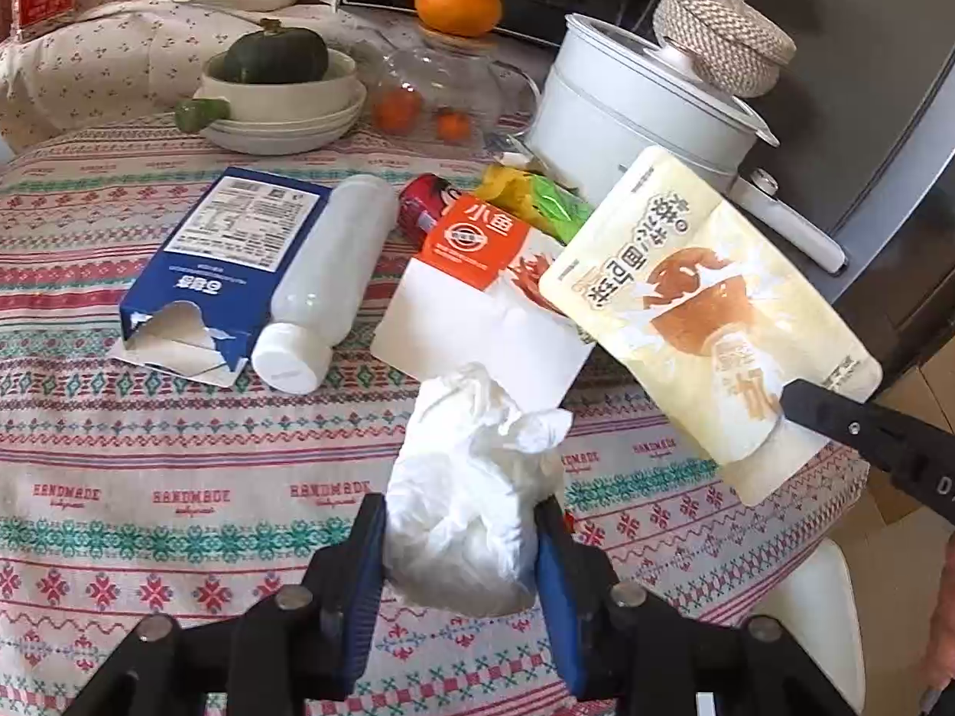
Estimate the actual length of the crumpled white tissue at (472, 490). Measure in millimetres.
59 mm
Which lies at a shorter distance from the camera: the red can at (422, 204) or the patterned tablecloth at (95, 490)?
The patterned tablecloth
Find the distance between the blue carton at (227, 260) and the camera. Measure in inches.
9.7 in
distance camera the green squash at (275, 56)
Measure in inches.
12.1 in
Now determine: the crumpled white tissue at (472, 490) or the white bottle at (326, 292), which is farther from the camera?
The white bottle
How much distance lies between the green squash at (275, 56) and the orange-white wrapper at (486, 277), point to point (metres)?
0.283 m
